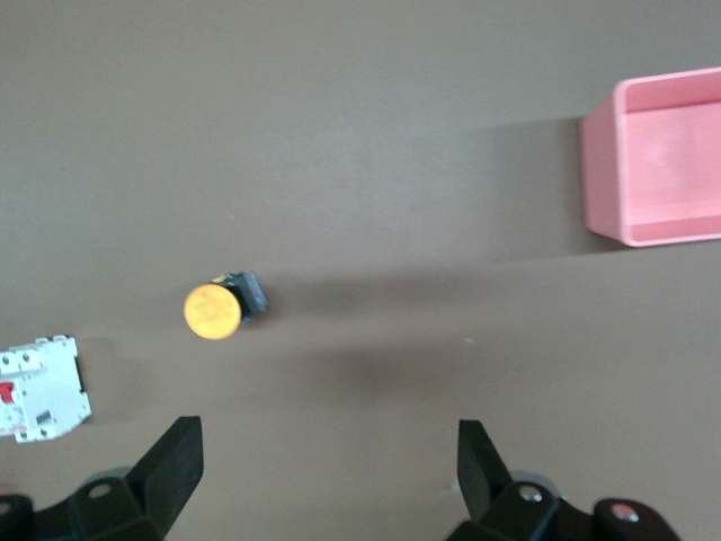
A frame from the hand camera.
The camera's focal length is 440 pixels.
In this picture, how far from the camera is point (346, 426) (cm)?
That's 39.1 cm.
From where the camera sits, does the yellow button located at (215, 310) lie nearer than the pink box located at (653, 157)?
yes
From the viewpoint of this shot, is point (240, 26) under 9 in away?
no
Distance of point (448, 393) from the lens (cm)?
Close to 38.3 cm.
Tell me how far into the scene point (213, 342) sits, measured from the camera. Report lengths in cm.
38.7 cm or so.
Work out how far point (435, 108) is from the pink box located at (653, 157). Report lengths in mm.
Estimated: 182 mm.
